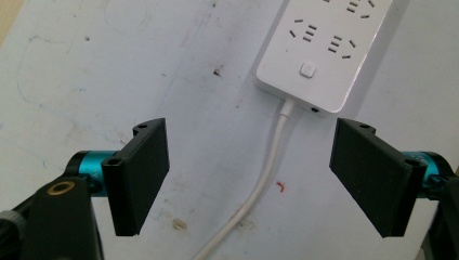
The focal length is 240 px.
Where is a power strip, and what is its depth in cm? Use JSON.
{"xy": [311, 62], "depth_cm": 21.6}
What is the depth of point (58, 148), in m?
0.259
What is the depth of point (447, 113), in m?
0.232
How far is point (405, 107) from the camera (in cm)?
23.5
